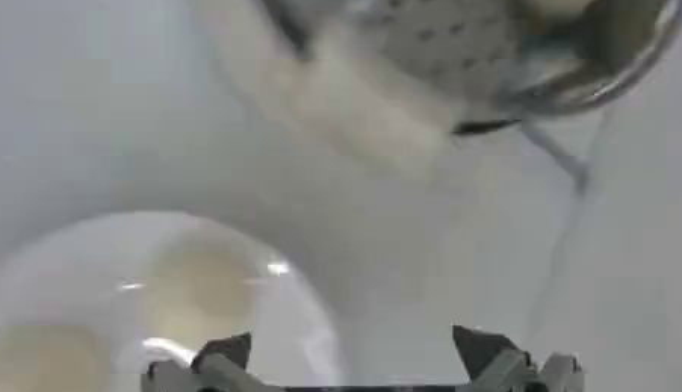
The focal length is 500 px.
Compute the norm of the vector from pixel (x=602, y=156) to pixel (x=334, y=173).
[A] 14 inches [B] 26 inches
[A]

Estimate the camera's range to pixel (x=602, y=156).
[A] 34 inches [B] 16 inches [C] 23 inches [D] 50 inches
[C]

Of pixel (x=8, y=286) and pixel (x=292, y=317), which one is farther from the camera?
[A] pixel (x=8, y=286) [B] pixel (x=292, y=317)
[B]

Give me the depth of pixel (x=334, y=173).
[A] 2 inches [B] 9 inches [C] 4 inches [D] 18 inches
[D]

